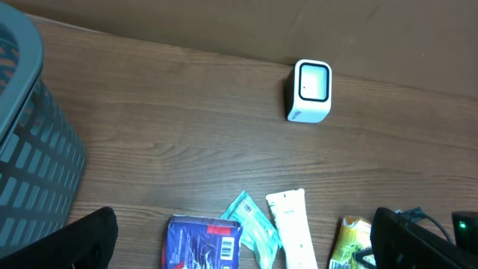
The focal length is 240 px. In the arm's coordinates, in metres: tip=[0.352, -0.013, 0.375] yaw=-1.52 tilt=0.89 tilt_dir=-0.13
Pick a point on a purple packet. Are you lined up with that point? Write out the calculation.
Purple packet: pixel (202, 246)
Going straight down, the gripper lands at: (193, 235)
Offset right in the picture ~ 0.014 m
Offset up in the picture ~ -0.016 m
Picture right, in the arm's axes = (cos(yaw), sin(yaw)) = (cos(-1.52), sin(-1.52)) = (0.051, -0.999)
Picture up, in the arm's axes = (-sin(yaw), cos(yaw)) = (0.999, 0.051)
Move = offset right * picture right + offset up * picture up = 0.014 * (0.051, -0.999) + (-0.016) * (0.999, 0.051) = (-0.015, -0.015) m
Target = tip + move = (0.352, -0.013) + (-0.015, -0.015) = (0.337, -0.028) m
Distance to move = sqrt((-0.015)**2 + (-0.015)**2) = 0.021 m
Lined up (within 0.02 m)? 0.021 >= 0.02, so no
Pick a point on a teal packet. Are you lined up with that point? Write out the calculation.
Teal packet: pixel (259, 238)
Going straight down, the gripper lands at: (193, 235)
Offset right in the picture ~ 0.118 m
Offset up in the picture ~ -0.004 m
Picture right, in the arm's axes = (cos(yaw), sin(yaw)) = (cos(-1.52), sin(-1.52)) = (0.051, -0.999)
Picture up, in the arm's axes = (-sin(yaw), cos(yaw)) = (0.999, 0.051)
Move = offset right * picture right + offset up * picture up = 0.118 * (0.051, -0.999) + (-0.004) * (0.999, 0.051) = (0.002, -0.118) m
Target = tip + move = (0.352, -0.013) + (0.002, -0.118) = (0.354, -0.131) m
Distance to move = sqrt(0.002**2 + (-0.118)**2) = 0.118 m
Lined up (within 0.02 m)? 0.118 >= 0.02, so no
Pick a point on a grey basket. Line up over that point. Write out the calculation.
Grey basket: pixel (42, 148)
Going straight down, the gripper lands at: (193, 235)
Offset right in the picture ~ -0.188 m
Offset up in the picture ~ 0.088 m
Picture right, in the arm's axes = (cos(yaw), sin(yaw)) = (cos(-1.52), sin(-1.52)) = (0.051, -0.999)
Picture up, in the arm's axes = (-sin(yaw), cos(yaw)) = (0.999, 0.051)
Move = offset right * picture right + offset up * picture up = -0.188 * (0.051, -0.999) + 0.088 * (0.999, 0.051) = (0.078, 0.192) m
Target = tip + move = (0.352, -0.013) + (0.078, 0.192) = (0.430, 0.179) m
Distance to move = sqrt(0.078**2 + 0.192**2) = 0.207 m
Already lined up (within 0.02 m)? 0.207 >= 0.02, so no
